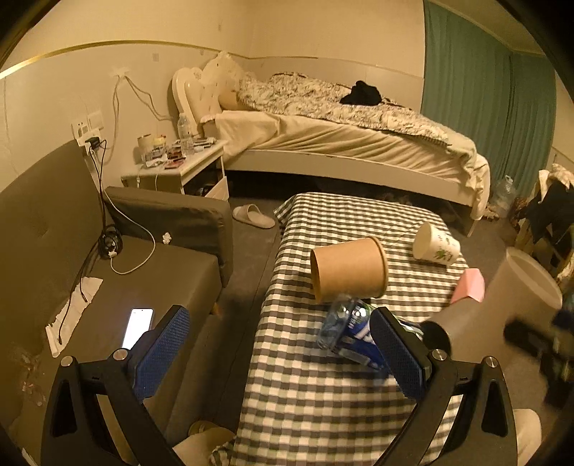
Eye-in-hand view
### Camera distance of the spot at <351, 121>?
1064 mm

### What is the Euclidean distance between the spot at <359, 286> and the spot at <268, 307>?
124 mm

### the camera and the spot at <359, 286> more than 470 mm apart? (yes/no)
no

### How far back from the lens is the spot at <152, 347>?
70 mm

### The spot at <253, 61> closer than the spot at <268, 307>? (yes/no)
no

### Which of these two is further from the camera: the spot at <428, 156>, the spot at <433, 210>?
the spot at <433, 210>

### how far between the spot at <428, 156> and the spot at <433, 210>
524 mm

